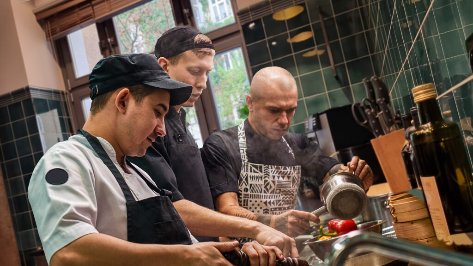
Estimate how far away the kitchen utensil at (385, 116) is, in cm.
110.5
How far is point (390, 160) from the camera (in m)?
0.952
